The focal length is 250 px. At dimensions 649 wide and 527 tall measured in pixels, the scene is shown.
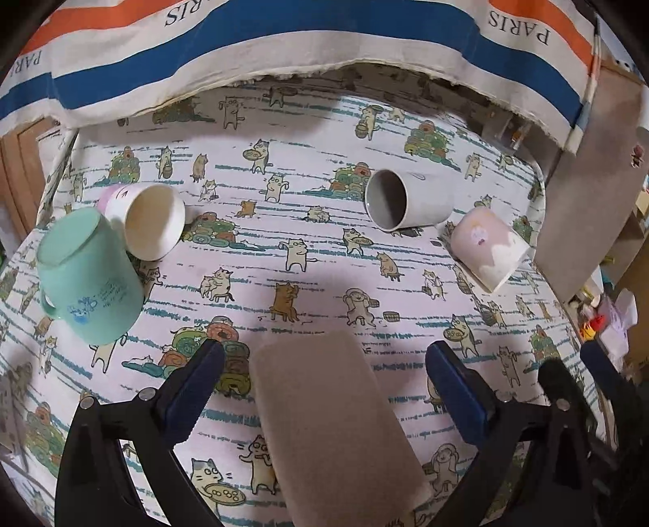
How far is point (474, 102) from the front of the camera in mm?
384

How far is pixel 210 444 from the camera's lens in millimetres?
121

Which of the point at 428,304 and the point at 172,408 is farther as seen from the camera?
the point at 428,304

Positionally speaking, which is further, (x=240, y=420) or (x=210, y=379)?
(x=240, y=420)

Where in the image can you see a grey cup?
(405, 200)

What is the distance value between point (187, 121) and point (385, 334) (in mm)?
384

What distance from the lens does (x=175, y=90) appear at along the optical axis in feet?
0.618

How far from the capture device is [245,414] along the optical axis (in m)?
0.143

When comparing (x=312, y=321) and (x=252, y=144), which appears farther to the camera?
(x=252, y=144)

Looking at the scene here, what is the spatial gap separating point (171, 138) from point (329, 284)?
0.326 m

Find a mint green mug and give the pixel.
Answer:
(87,279)

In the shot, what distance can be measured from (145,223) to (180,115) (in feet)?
0.641

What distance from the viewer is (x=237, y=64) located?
0.569ft

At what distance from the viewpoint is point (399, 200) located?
1.120 ft

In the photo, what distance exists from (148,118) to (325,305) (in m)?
0.385

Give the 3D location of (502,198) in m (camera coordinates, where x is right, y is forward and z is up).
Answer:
(0.340, 0.369, 0.138)

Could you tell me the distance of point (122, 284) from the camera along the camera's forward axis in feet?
0.493

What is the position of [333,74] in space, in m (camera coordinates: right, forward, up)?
(0.017, 0.343, 0.349)

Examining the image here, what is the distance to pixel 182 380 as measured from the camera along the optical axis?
0.246 ft
